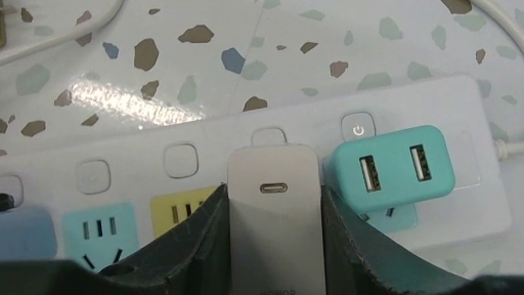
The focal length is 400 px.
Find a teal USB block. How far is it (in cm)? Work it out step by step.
Pixel: (394, 169)
Edge pixels: (380, 136), (397, 207)
Size in pixels = sqrt((397 - 380)^2 + (207 - 136)^2) = 73 px
Physical size ≈ 2.5 cm
Distance = focal length * physical size / size in pixels = 400 * 2.5 / 73 = 13.7 cm
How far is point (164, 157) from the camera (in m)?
0.186
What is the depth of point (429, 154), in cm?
14.0
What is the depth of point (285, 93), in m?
0.220
